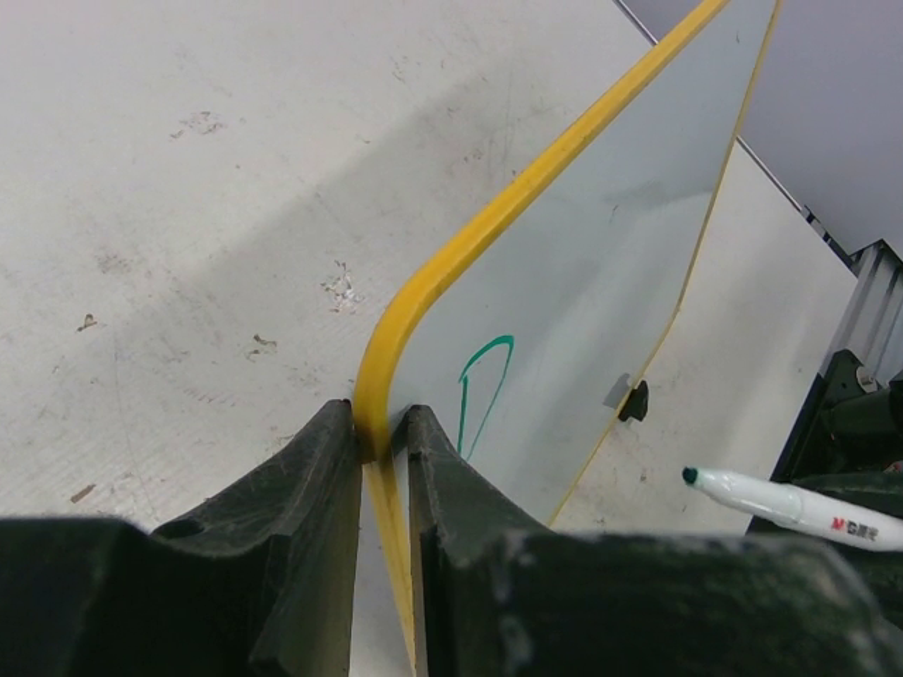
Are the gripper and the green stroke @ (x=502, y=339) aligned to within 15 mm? Nope.
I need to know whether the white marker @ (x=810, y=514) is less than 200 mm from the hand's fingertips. Yep.
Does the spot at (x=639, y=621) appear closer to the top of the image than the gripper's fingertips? Nope.
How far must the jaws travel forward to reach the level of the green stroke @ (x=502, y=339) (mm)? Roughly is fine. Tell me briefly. 36 mm along the approach axis.
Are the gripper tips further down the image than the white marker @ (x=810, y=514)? Nope.
